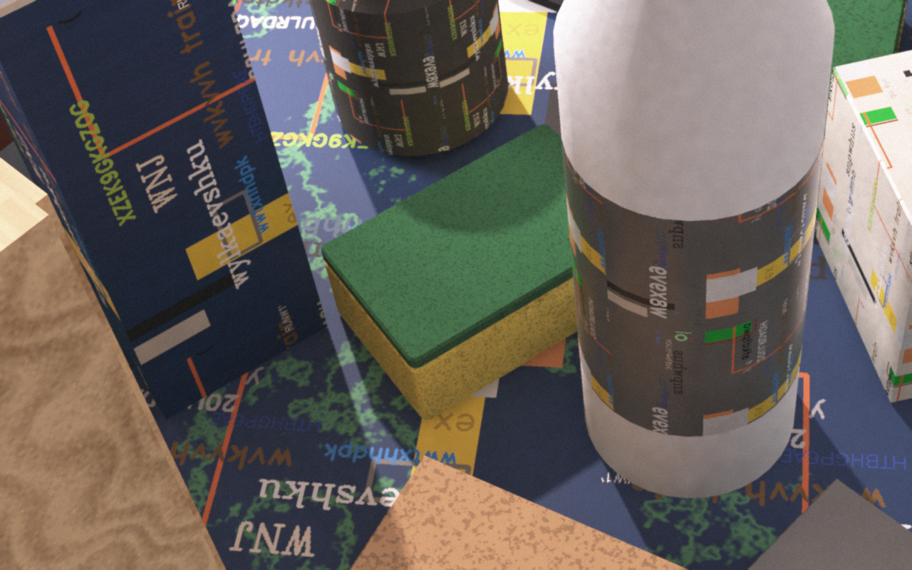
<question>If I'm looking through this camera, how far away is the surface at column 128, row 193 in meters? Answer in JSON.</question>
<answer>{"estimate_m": 0.507}</answer>
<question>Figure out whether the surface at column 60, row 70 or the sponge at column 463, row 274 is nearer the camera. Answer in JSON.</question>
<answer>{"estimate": "surface at column 60, row 70"}</answer>
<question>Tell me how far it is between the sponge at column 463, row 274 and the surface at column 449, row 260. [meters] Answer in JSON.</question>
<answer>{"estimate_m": 0.009}</answer>
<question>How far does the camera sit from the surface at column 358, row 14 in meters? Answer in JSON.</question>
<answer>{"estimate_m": 0.598}</answer>
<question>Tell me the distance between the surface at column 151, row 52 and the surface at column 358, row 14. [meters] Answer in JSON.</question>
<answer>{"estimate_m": 0.138}</answer>
